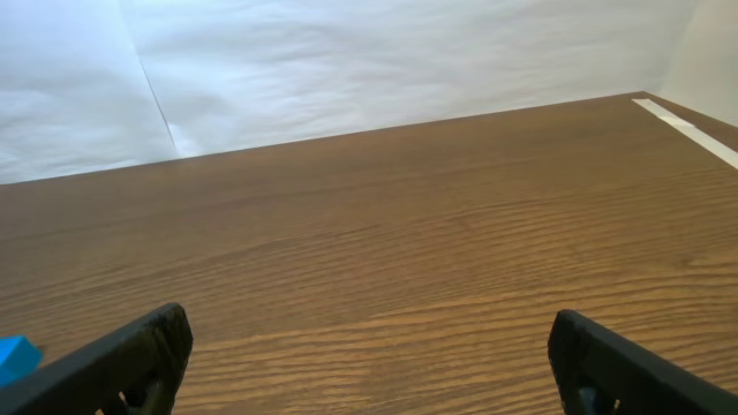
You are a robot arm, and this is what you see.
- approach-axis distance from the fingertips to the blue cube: 9.2 cm
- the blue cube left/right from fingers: 27.4 cm left
